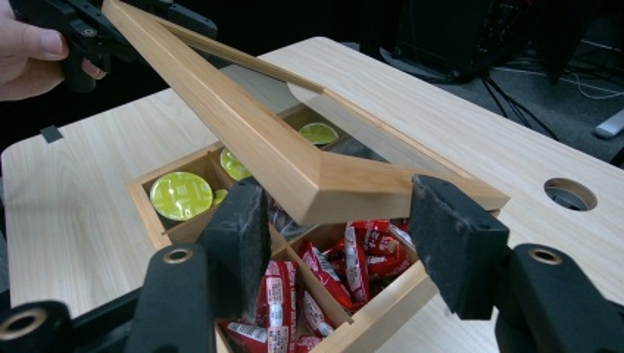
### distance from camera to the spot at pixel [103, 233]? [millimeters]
The depth is 345mm.

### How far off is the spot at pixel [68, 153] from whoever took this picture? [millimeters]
Looks like 449mm.

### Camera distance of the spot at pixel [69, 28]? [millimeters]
216mm.

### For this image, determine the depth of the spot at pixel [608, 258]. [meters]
The depth is 0.297m.

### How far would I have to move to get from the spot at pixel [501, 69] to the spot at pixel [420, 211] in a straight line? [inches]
Best guess: 83.0in.

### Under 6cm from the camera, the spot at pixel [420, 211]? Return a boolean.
false

